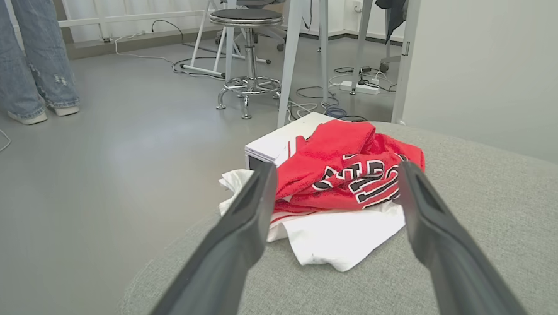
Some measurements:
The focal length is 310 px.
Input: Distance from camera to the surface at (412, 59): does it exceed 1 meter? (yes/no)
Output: no
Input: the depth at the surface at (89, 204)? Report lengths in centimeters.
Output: 100.6 centimeters
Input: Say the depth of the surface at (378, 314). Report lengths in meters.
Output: 0.237 meters
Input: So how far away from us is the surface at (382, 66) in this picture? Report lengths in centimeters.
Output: 215.6 centimeters
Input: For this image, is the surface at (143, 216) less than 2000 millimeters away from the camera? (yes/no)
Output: yes
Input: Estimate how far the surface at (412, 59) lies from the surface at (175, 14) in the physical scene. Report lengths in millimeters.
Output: 2749 millimeters
